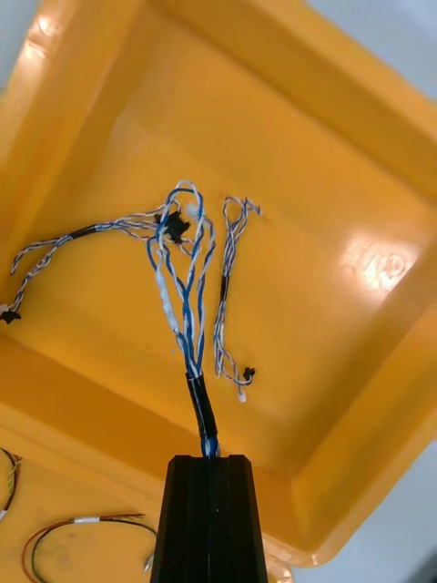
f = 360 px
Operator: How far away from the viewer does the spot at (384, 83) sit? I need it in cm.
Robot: 19.7 cm.
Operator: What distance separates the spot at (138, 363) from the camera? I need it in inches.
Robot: 11.7 in.
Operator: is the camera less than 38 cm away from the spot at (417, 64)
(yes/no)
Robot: Yes.
